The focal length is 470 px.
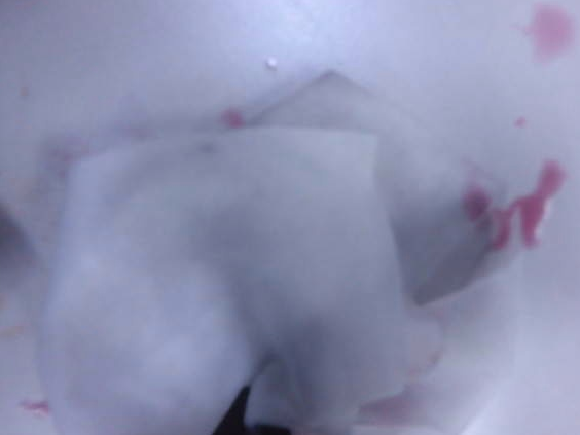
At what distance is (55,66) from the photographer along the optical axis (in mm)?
94

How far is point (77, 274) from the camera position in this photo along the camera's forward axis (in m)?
0.099

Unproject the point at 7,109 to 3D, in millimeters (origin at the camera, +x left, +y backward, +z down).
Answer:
(57, -96, -22)

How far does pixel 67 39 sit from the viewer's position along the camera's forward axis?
9.3 cm

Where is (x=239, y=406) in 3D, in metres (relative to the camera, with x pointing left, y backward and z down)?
(0.010, -0.089, 0.036)

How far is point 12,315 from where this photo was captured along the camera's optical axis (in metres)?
0.103

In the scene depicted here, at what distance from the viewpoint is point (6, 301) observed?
0.102 meters

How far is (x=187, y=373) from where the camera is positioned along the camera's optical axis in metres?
0.102

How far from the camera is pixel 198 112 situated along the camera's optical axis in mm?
98

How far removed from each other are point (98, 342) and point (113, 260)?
0.018 metres

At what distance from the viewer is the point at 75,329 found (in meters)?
0.101

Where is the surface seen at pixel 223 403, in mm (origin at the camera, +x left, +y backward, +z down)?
(15, -107, 42)

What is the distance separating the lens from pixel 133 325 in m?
0.100
